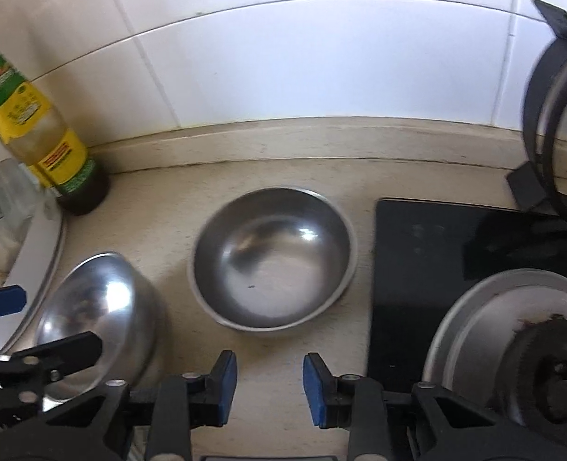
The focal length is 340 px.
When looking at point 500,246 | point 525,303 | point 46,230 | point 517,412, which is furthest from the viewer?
point 46,230

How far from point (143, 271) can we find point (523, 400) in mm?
327

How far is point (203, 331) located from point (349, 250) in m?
0.132

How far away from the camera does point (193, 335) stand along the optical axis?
0.260 m

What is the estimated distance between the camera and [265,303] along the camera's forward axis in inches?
9.91

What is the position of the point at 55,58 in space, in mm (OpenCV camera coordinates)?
(-233, -192, 277)

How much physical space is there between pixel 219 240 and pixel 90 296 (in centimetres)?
11.0

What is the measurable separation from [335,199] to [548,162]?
194 mm

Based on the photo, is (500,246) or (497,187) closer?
(500,246)

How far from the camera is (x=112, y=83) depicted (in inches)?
12.16

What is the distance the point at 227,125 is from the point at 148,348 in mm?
246

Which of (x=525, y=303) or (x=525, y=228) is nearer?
(x=525, y=303)

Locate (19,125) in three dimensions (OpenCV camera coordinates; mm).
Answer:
(-253, -114, 257)

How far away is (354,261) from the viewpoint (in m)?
0.208

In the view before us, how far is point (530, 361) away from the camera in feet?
0.562

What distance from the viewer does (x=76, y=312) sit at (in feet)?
0.758

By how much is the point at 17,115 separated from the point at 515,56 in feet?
1.478

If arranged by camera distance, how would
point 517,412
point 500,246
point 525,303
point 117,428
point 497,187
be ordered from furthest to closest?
point 497,187, point 500,246, point 525,303, point 517,412, point 117,428

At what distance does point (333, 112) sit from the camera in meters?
0.319

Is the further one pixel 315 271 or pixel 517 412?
pixel 315 271

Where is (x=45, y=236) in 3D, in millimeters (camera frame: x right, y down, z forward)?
(-259, -2, 317)

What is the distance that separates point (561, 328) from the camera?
0.578ft

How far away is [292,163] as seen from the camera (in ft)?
1.160
